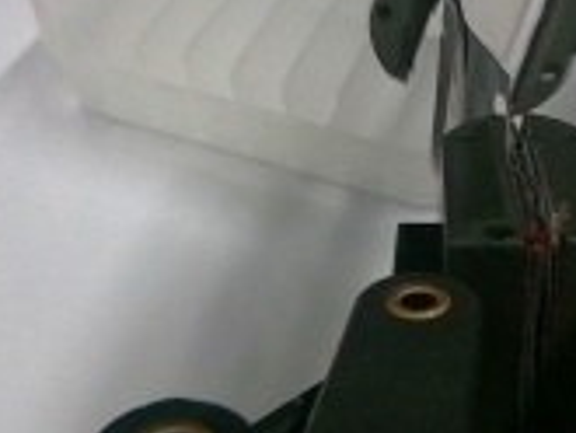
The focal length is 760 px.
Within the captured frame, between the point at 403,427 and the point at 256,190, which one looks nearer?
the point at 403,427

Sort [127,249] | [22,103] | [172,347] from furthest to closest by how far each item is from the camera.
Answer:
[22,103]
[127,249]
[172,347]

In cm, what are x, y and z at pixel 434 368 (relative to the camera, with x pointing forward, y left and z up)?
(6.5, -1.3, -1.3)

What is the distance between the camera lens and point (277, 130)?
360mm

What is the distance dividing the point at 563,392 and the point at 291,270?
0.28 meters

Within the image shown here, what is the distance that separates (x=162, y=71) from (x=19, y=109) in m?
0.11

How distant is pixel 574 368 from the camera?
80 mm

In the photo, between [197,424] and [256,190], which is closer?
[197,424]

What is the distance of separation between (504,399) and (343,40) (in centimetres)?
30.2

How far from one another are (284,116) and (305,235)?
0.195 ft

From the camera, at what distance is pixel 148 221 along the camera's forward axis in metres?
0.38

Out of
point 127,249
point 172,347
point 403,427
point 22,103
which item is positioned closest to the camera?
point 403,427

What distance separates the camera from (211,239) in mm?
374

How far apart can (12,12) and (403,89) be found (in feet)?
0.86

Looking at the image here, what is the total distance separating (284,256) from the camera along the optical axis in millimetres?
364

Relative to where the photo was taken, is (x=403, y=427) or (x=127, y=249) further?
(x=127, y=249)

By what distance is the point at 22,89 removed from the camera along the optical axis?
0.44 meters

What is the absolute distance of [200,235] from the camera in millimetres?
376

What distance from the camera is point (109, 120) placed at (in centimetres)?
42.4

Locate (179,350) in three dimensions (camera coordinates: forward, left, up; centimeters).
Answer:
(34.2, 4.4, -5.6)

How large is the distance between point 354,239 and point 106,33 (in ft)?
0.51

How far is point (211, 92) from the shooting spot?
14.07 inches

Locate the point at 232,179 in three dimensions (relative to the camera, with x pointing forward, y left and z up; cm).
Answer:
(39.3, 2.6, 1.9)
